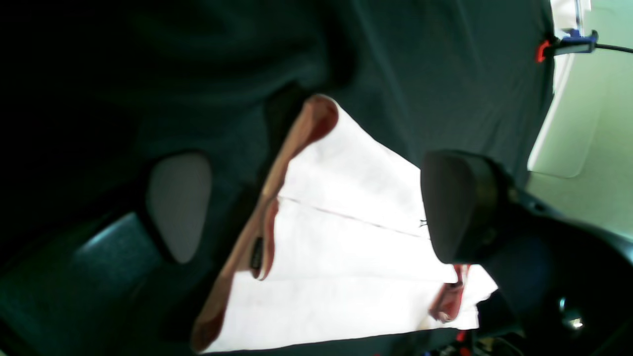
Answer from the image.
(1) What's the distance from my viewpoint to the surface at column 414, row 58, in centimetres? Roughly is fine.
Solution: 25
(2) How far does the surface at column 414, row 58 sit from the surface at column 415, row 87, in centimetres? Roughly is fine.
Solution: 3
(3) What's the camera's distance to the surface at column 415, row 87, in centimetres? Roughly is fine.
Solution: 26
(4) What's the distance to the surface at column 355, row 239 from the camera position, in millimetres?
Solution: 242
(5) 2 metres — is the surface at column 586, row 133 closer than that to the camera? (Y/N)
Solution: Y
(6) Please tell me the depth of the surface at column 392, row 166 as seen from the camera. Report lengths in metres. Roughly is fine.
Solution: 0.25
